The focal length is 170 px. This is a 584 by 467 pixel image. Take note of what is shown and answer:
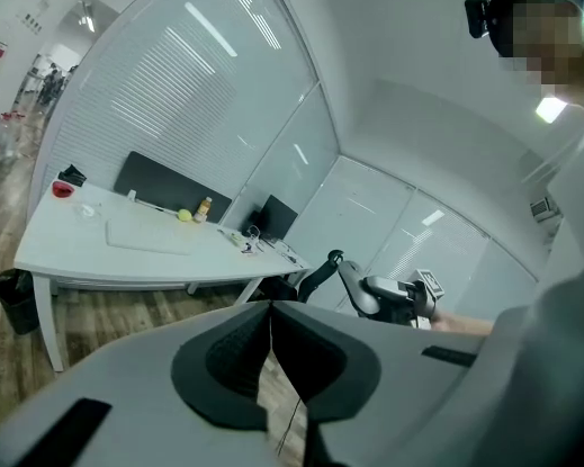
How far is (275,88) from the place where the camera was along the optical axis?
898mm

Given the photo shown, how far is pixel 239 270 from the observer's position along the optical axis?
813 millimetres

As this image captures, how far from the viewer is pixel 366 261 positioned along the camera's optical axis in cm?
186.9

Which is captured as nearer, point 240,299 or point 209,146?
point 209,146

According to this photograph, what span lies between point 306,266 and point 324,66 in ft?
6.265

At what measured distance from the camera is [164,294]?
3.854ft

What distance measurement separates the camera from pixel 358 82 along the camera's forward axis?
4.978 feet

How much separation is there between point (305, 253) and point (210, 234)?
1355 millimetres

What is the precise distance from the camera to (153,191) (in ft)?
2.194

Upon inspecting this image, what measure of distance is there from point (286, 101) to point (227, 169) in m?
0.668

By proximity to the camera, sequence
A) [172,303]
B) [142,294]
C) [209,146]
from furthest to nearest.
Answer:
[172,303] > [142,294] > [209,146]

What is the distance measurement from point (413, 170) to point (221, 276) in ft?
7.340

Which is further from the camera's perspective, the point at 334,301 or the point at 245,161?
the point at 334,301

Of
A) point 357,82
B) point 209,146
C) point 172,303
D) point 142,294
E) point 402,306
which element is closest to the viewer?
point 402,306

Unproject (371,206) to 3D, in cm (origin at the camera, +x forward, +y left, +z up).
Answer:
(193.2, -95.0, 30.8)

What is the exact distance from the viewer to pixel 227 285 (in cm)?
195.8

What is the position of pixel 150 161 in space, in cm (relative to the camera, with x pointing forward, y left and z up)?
(58.0, 64.7, 32.8)

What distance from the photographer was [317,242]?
2076 mm

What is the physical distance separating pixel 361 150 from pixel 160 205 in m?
2.215

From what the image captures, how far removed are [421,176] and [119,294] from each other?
307.3 centimetres

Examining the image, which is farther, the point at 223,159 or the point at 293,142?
the point at 293,142

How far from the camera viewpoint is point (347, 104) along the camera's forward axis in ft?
5.146

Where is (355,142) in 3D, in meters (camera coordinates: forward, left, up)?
(2.006, -0.851, 1.172)
